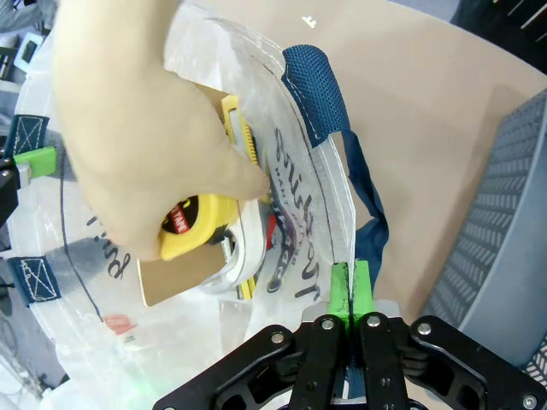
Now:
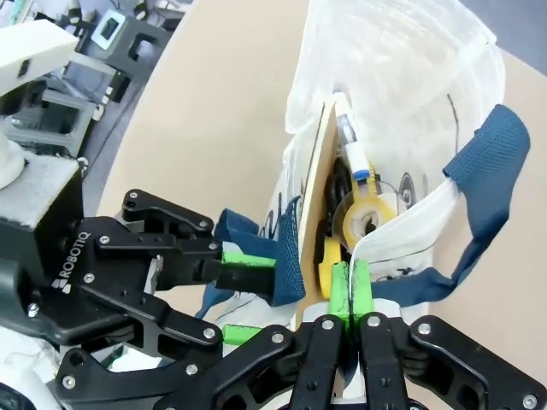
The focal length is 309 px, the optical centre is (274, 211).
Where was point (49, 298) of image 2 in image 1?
on the gripper
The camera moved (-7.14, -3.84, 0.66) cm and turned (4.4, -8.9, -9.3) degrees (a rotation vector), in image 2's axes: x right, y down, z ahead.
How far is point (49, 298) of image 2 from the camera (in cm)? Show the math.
Match in image 1: it moves with the camera, so can't triangulate
Estimated depth ~ 10.5 cm
